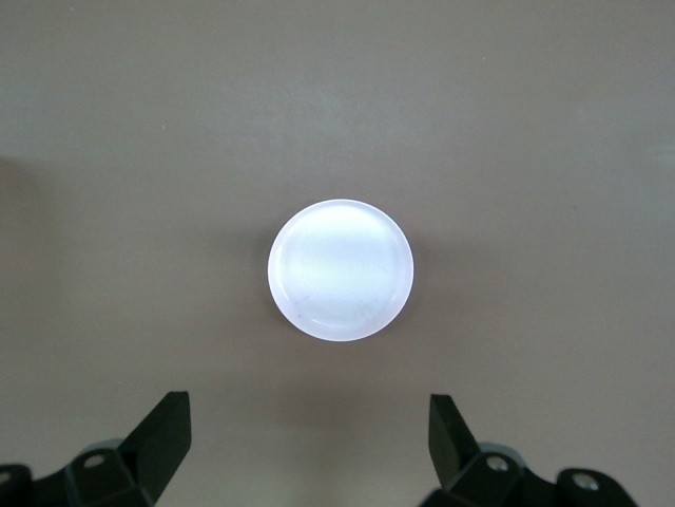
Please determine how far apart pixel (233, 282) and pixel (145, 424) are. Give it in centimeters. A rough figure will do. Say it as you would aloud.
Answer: Forty-two centimetres
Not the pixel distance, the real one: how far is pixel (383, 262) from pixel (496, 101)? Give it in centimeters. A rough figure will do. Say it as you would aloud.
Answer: Twenty-four centimetres
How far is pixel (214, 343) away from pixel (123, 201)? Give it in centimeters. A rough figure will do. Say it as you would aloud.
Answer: Twenty-two centimetres
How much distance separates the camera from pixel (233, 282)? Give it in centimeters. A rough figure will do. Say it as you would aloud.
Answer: Fifty-three centimetres
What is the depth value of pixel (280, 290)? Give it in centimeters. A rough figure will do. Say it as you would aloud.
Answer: Fifty-three centimetres
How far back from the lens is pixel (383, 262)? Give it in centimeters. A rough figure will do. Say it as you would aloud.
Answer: Fifty-three centimetres
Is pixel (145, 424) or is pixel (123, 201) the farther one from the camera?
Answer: Pixel (123, 201)
